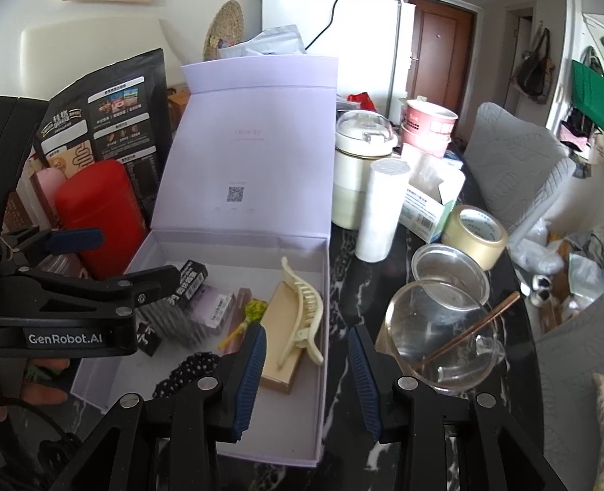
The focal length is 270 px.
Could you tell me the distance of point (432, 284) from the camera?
18.1cm

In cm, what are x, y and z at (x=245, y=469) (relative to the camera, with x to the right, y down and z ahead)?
(-5.0, 18.9, 16.6)

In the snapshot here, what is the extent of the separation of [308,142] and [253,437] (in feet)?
1.063

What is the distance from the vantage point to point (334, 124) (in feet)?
1.057

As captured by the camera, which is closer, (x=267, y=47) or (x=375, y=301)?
(x=375, y=301)

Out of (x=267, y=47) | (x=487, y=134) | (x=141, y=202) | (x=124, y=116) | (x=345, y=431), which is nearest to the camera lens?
(x=345, y=431)

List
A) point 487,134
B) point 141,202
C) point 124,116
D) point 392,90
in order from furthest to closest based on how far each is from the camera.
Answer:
point 392,90, point 487,134, point 141,202, point 124,116

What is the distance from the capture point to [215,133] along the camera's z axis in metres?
0.328

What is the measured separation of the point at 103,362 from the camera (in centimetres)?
19.8

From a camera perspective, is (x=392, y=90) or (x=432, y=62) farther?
(x=432, y=62)

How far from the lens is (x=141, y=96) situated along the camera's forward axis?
0.269 metres

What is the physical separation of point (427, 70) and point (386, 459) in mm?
3924

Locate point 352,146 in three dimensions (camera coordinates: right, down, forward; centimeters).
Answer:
(6.0, -12.1, 30.9)

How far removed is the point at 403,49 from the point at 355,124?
667mm

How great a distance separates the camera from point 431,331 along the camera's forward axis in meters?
0.186

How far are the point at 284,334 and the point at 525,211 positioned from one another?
0.473 meters

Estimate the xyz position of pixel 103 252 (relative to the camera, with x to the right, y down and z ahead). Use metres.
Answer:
(-0.231, 0.004, 0.252)

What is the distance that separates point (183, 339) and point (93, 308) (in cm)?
19.3

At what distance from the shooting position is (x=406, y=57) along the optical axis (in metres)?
0.685

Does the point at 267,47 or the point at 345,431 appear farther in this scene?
the point at 267,47

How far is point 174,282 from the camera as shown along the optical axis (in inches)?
5.89

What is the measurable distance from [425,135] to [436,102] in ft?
11.726

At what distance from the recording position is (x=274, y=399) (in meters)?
0.215
